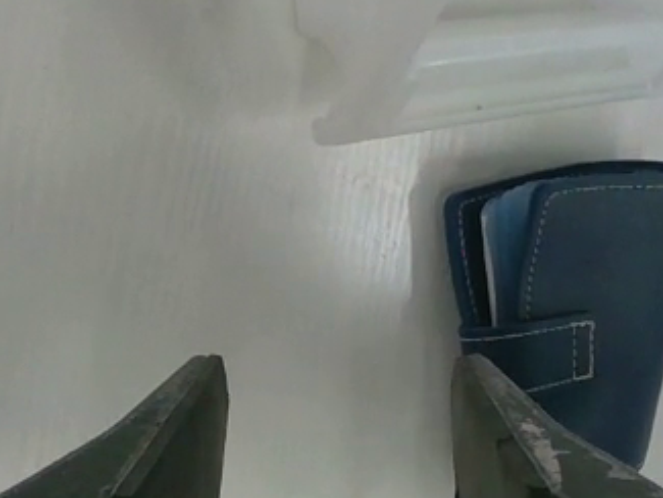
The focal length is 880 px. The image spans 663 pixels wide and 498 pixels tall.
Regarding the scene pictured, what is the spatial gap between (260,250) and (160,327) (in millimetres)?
33

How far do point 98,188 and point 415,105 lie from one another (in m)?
0.076

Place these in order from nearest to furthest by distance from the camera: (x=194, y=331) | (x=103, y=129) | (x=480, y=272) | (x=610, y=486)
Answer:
(x=610, y=486) → (x=103, y=129) → (x=194, y=331) → (x=480, y=272)

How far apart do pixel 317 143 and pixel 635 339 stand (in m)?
0.117

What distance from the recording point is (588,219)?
0.251 meters

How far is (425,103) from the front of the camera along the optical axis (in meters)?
0.207

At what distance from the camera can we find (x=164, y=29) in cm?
20.8

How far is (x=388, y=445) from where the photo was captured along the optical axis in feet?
0.861

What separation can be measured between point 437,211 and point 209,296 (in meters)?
0.073

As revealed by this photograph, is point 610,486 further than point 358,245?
No

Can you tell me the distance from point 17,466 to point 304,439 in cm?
7.8

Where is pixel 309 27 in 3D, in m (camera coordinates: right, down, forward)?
(-0.006, -0.056, 0.226)

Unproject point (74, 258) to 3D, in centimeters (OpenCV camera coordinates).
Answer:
(-6.0, 0.2, 20.8)

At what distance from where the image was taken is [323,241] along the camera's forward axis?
0.784ft

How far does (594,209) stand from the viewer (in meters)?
0.251

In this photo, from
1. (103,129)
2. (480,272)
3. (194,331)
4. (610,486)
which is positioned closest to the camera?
(610,486)

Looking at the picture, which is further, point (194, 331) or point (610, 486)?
point (194, 331)

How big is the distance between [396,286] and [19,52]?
118 millimetres

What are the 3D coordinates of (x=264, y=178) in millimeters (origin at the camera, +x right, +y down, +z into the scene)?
(-17, -18, 228)

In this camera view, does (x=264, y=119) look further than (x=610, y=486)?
Yes

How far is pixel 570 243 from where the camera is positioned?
9.87 inches

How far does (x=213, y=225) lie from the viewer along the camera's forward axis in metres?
0.223

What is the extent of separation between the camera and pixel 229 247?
0.226 m
